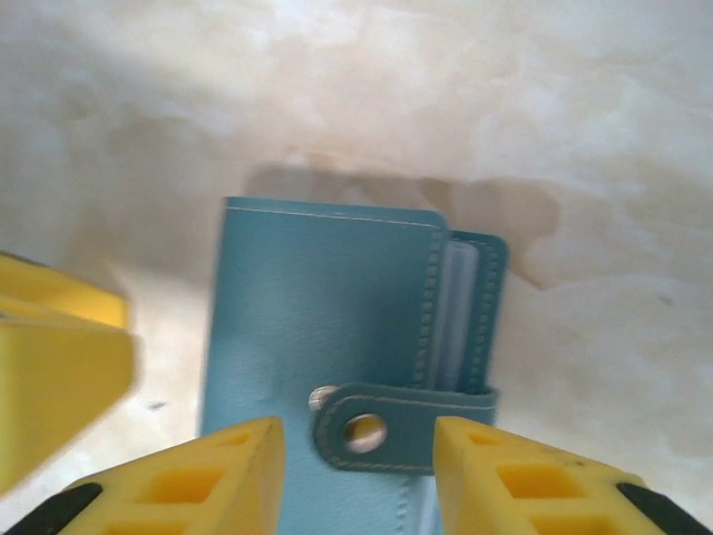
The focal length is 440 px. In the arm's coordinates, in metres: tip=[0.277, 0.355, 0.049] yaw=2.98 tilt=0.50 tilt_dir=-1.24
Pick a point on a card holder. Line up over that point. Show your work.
Card holder: pixel (354, 312)
Going straight down, the gripper lands at: (372, 417)
Gap right in the image ≈ -0.006 m
Gap up in the image ≈ 0.025 m
Image right, in the arm's axes = (cos(yaw), sin(yaw)) = (cos(2.98), sin(2.98)) = (-0.987, 0.161)
Image up, in the arm's axes = (-sin(yaw), cos(yaw)) = (-0.161, -0.987)
Move = gap right * image right + gap up * image up = -0.006 * (-0.987, 0.161) + 0.025 * (-0.161, -0.987) = (0.002, -0.026) m
New position = tip + move = (0.277, 0.355) + (0.002, -0.026) = (0.279, 0.329) m
Length of the move = sqrt(0.002^2 + (-0.026)^2) = 0.026 m
Lined up before the move (within 0.02 m)? 0.026 >= 0.02, so no
